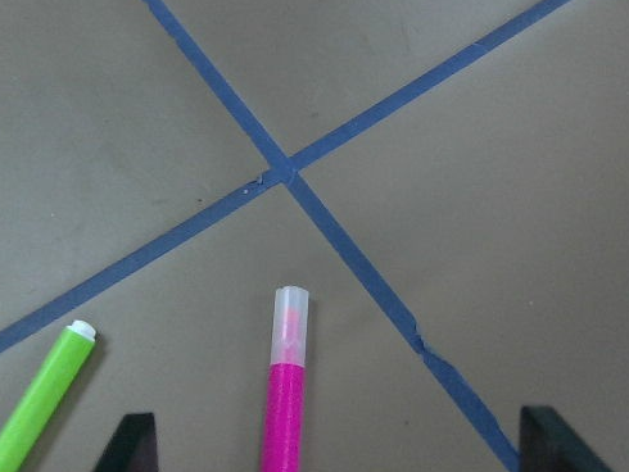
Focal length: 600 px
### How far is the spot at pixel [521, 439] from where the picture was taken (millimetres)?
149 mm

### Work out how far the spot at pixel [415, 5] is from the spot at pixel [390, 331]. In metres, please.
0.20 m

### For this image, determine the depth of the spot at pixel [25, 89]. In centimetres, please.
34 cm

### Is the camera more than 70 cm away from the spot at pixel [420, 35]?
no

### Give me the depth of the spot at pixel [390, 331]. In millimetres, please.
278 mm

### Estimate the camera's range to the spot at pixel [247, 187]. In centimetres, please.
31 cm

